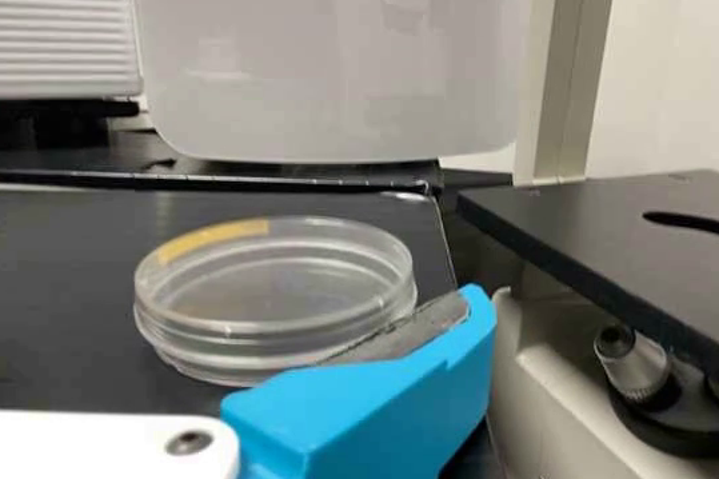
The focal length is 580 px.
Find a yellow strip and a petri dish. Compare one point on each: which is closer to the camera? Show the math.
Yellow strip: pixel (254, 224), depth ≈ 25.7 cm
Petri dish: pixel (247, 300), depth ≈ 21.5 cm
Comparison: 21.5 < 25.7
Closer: petri dish
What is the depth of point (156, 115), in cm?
39.2
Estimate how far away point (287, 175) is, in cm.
41.7
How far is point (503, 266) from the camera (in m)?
0.328
